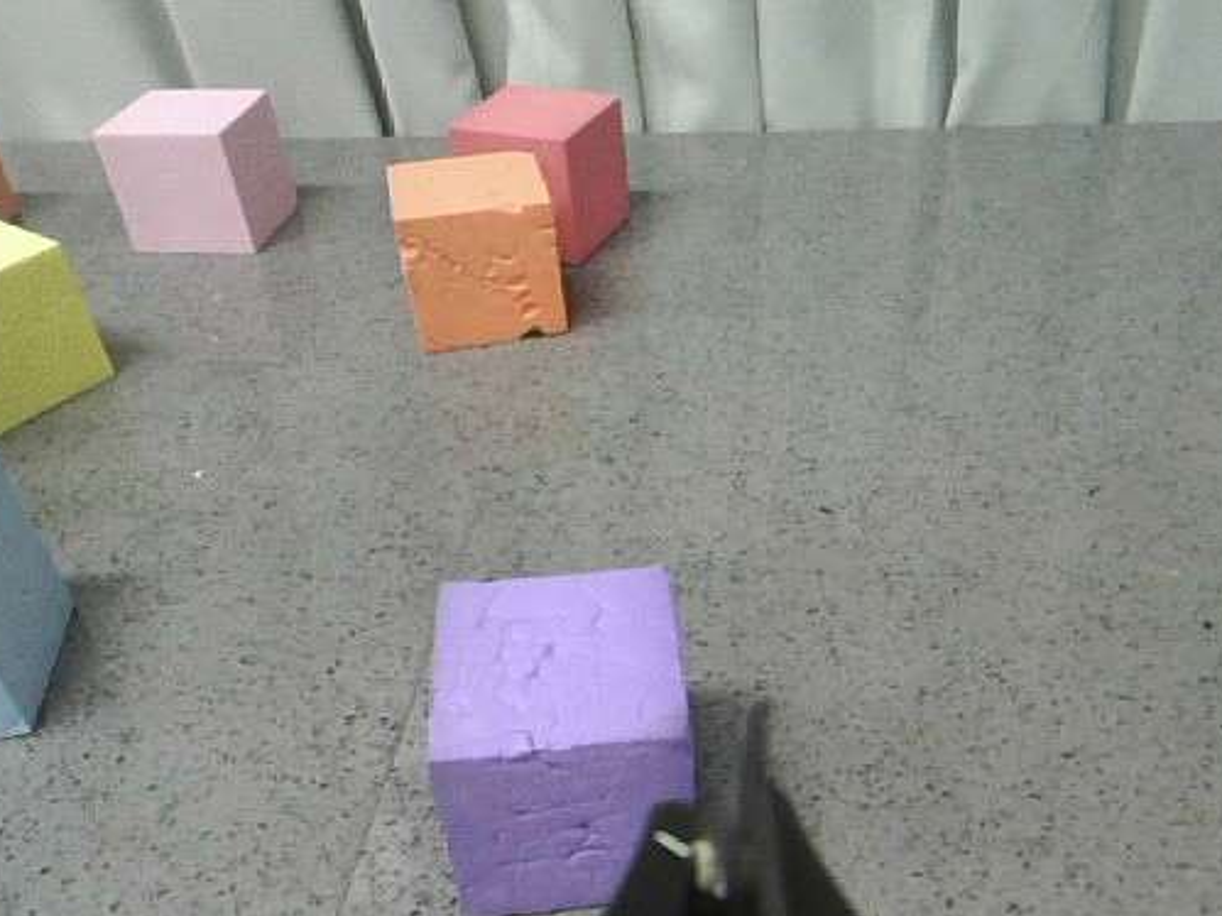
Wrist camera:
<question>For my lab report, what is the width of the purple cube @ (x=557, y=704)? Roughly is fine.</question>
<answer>6 centimeters.</answer>
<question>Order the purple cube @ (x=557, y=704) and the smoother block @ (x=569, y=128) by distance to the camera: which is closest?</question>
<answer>The purple cube.</answer>
